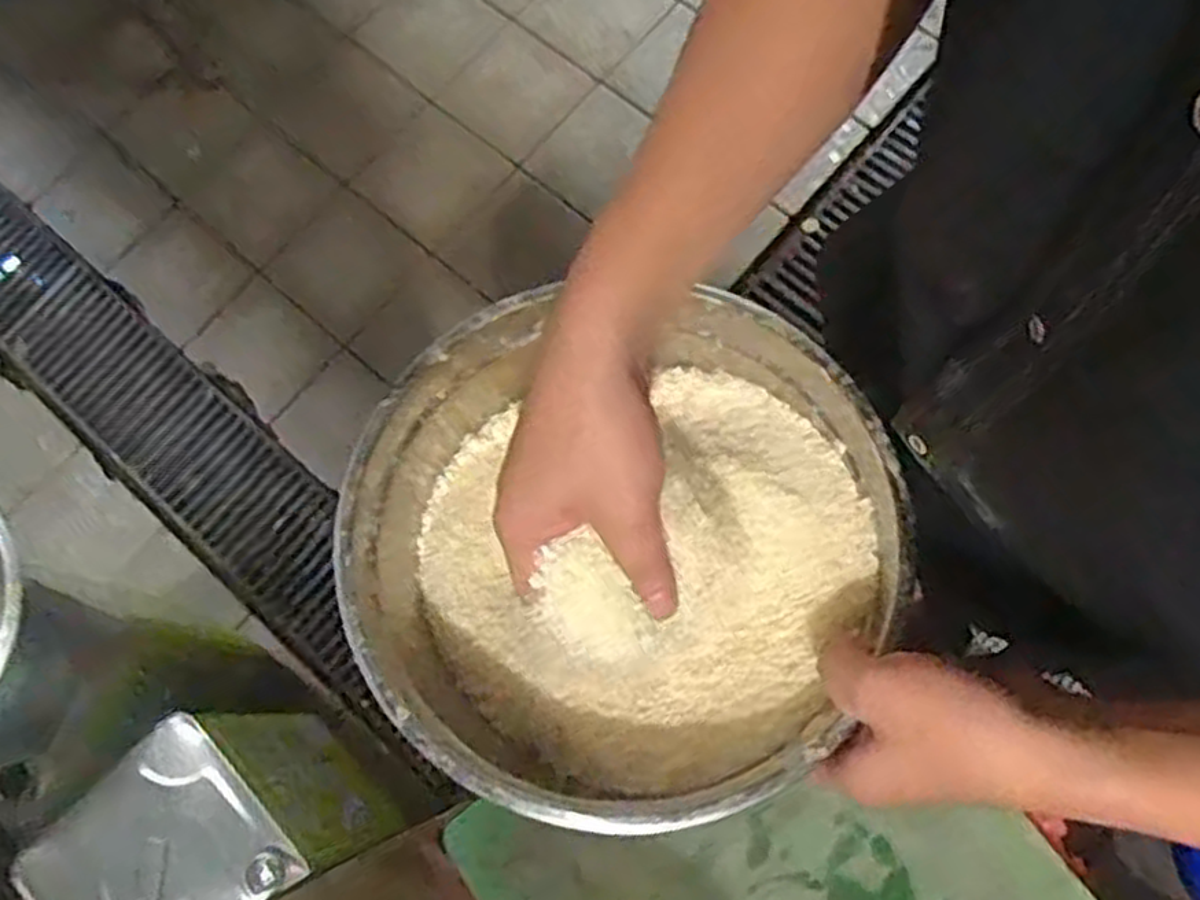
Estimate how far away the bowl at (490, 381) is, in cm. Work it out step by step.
Endpoints: (334, 564), (912, 564)
Actual size: about 29.1 cm
Size in pixels = 912 - 334 = 578 px
Focal length: about 930 px
Depth = focal length * actual size / size in pixels = 930 * 29.1 / 578 = 46.8 cm
